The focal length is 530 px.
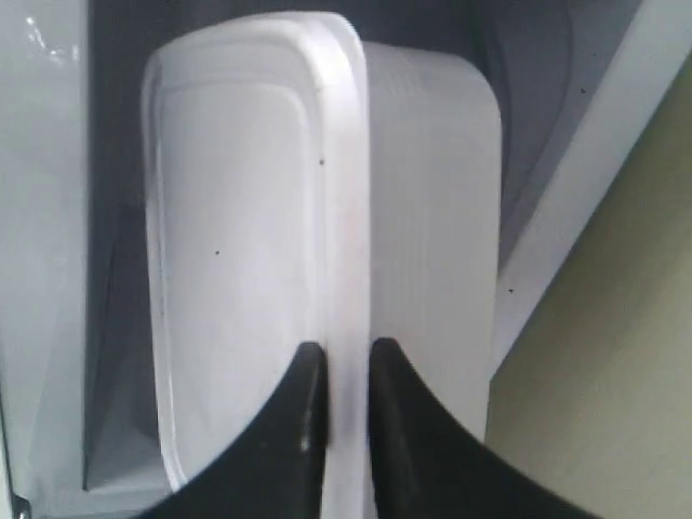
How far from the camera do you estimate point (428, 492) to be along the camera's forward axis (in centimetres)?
6.4

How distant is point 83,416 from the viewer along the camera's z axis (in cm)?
25.0

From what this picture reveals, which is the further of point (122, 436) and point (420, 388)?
point (122, 436)

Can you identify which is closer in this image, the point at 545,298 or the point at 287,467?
the point at 287,467

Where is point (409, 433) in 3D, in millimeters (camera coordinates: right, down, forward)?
(10, 29, 80)

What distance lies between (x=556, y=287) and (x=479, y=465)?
9.57 inches

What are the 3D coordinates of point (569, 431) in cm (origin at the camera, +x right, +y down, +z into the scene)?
(11.5, 10.0, 27.5)

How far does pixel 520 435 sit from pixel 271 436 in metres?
0.270

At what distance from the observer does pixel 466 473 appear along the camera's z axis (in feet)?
0.227

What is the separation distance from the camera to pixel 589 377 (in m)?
0.266

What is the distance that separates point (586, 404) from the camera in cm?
26.7

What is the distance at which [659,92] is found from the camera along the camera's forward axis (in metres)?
0.209

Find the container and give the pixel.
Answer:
[239,239]

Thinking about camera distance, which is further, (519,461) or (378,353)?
(519,461)

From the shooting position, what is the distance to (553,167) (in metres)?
0.226

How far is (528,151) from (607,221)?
0.062 m

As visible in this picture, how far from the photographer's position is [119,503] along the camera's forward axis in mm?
270
